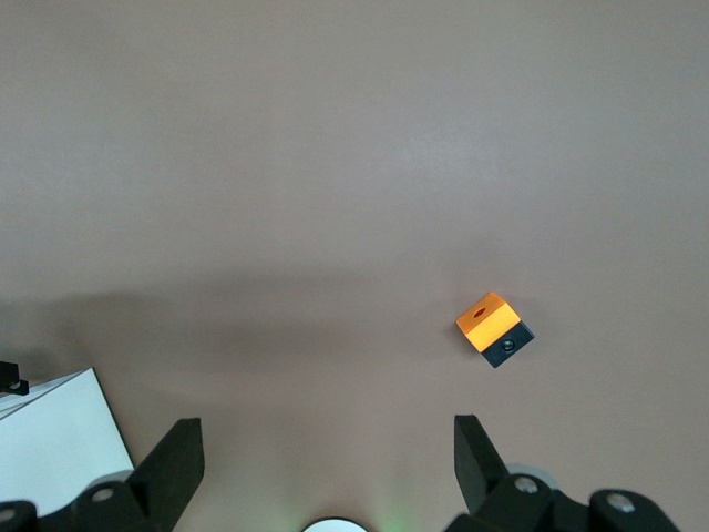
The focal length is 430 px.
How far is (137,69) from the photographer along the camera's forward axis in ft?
2.03

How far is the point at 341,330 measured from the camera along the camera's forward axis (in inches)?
26.37

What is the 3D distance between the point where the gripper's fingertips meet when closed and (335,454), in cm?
59.5

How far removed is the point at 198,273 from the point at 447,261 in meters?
0.38

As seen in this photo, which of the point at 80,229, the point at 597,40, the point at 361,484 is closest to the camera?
the point at 597,40

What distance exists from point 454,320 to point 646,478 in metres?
0.41

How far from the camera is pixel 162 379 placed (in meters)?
0.69

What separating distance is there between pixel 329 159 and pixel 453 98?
19.7cm

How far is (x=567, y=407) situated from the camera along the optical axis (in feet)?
2.21

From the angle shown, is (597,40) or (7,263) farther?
(7,263)

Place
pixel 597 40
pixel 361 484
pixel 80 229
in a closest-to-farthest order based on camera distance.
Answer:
1. pixel 597 40
2. pixel 80 229
3. pixel 361 484

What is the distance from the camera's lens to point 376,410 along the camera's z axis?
0.69m

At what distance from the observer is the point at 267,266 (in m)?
0.66

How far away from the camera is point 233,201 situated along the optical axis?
0.65m

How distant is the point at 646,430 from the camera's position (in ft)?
2.21

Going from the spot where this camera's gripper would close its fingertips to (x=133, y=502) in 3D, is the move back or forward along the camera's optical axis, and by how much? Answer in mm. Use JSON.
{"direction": "back", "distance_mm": 63}

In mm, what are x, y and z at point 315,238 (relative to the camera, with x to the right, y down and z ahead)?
(-63, -44, 649)

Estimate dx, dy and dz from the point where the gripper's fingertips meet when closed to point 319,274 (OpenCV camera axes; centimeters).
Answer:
(-4.6, -5.0, 49.3)

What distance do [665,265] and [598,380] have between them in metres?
0.20

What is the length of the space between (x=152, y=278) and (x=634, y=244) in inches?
28.89

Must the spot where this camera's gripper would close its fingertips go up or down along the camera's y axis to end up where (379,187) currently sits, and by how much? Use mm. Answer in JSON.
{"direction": "up", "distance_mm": 178}

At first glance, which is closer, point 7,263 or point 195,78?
point 195,78

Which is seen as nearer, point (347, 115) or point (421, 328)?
point (347, 115)

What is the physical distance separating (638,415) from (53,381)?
3.053ft

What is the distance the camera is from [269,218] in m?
0.65

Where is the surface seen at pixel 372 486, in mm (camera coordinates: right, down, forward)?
(26, 363, 710)

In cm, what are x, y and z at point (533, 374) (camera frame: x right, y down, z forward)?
(27.6, 16.6, 66.9)
